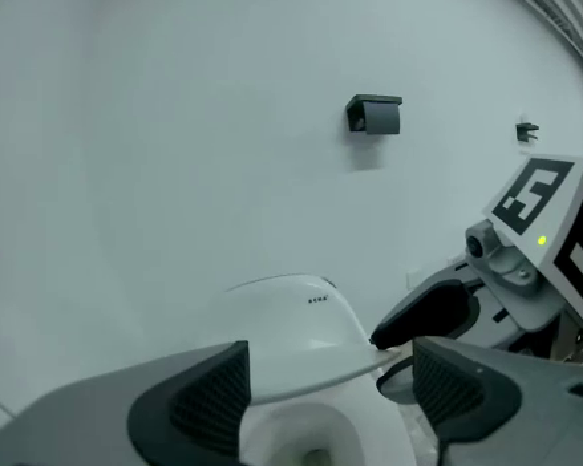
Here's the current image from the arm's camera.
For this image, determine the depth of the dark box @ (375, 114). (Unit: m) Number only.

0.565

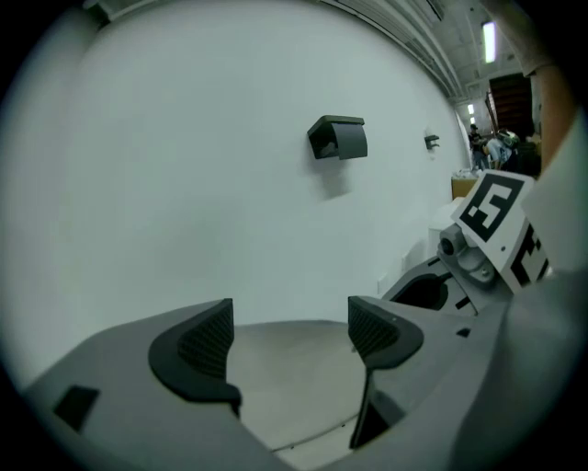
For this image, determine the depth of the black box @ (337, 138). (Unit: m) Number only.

0.334

